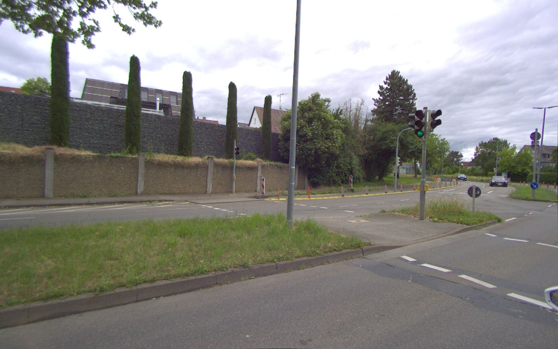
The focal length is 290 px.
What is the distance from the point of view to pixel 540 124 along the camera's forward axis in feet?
94.6

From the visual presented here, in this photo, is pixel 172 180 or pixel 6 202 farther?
pixel 172 180

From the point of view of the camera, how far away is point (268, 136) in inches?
935

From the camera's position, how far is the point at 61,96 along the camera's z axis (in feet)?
49.9

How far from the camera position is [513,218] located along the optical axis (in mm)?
10209

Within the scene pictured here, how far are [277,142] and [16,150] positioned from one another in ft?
55.5

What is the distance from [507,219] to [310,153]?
49.1 ft

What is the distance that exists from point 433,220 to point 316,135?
15.2m

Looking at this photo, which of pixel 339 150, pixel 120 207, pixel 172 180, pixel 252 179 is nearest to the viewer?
pixel 120 207

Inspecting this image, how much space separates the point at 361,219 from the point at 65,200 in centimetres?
1273

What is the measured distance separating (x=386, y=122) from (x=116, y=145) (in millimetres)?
30722

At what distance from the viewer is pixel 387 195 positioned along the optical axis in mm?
19997

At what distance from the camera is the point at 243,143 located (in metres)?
24.0

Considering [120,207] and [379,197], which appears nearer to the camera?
[120,207]

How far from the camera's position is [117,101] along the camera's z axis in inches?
1512

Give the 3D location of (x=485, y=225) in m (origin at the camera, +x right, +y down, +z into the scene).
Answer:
(6.41, 1.46, 8.97)

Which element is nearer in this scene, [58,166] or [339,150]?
[58,166]

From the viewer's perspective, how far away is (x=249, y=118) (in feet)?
179

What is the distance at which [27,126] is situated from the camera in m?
15.5

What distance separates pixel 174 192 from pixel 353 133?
22.9 m

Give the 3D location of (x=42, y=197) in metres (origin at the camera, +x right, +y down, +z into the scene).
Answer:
(-11.12, 0.92, 13.34)

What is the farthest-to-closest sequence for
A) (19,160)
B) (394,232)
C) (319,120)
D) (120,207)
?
(319,120) > (19,160) > (120,207) > (394,232)

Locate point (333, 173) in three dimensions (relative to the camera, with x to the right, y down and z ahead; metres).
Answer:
(5.10, -0.28, 27.73)
